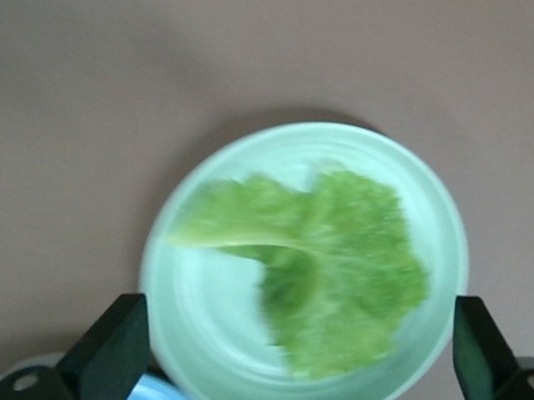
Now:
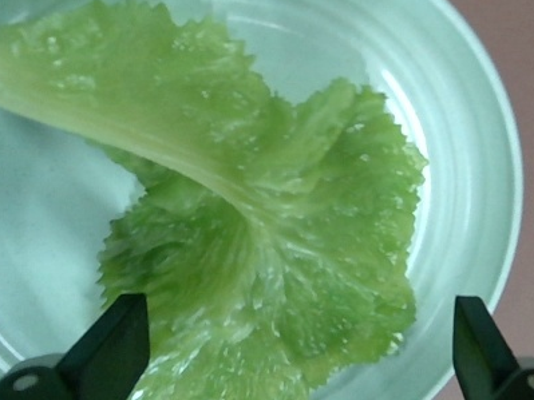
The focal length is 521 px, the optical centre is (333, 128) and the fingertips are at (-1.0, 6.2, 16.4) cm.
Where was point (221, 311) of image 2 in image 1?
[313, 302]
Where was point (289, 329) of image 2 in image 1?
[361, 299]
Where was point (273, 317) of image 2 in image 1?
[348, 296]
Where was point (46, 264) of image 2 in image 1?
[226, 309]
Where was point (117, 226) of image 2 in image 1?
[258, 286]
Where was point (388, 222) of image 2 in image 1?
[388, 228]
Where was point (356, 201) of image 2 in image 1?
[363, 224]
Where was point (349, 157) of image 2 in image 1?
[348, 205]
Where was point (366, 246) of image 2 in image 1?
[380, 245]
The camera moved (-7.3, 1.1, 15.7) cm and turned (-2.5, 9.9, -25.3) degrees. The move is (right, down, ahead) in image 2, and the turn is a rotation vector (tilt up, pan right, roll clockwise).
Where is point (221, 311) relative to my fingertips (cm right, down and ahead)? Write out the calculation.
In image 1: (313, 302)
Lens distortion: small
Without the rotation = (313, 302) rotated by (2.5, -9.9, 25.3) degrees = (155, 238)
Parallax in y = 238 - 311 = -73 px
Pixels from centre = 238 - 128 = 110 px
Depth = (focal length * move down - pixels from centre * move ahead) / parallax = (521 * 1.1 - 110 * 15.7) / (-73) = (573.1 - 1727) / (-73) = -1153.9 / (-73) = 15.8 cm
Right of the camera = (x - centre x) * depth / focal length = (221 - 333) * 15.8 / 521 = -3.4 cm
Down from the camera = (y - centre y) * depth / focal length = (311 - 128) * 15.8 / 521 = 5.5 cm
From the fingertips = (right, down, depth) - fingertips = (-3.4, 5.5, 15.8) - (-1.0, 6.2, 16.4) = (-2.4, -0.7, -0.6) cm
If I closed now, would that point be between the fingertips? maybe
